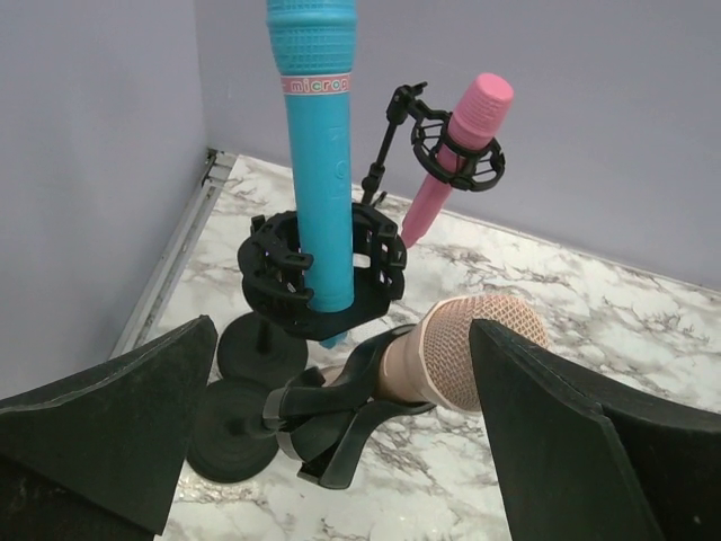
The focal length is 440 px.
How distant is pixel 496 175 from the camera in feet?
1.402

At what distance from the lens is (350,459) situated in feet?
0.824

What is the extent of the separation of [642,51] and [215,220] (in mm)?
578

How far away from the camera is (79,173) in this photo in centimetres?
38.7

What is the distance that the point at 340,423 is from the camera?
241 millimetres

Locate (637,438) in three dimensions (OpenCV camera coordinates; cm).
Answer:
(3.8, 2.3, 6.1)

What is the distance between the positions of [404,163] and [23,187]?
1.638ft

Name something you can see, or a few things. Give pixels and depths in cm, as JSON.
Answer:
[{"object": "black clip", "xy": [337, 401], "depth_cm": 23.8}, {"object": "pink microphone", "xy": [480, 109], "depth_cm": 38.1}, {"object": "blue microphone", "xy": [318, 169], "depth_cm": 23.9}, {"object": "black shock mount", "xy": [277, 284], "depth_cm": 24.8}]

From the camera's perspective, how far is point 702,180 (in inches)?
24.71

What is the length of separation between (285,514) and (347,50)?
0.447 metres

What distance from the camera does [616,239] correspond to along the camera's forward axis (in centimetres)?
75.2

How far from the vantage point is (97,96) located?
38.4cm

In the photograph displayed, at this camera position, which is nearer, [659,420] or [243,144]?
[659,420]

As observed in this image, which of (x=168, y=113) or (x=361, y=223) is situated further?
(x=168, y=113)

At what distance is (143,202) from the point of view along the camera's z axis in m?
0.532

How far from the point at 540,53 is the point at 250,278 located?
1.531 feet

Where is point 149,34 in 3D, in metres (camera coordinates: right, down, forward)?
(-0.218, -0.246, 0.445)

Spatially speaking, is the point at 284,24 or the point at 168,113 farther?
the point at 168,113
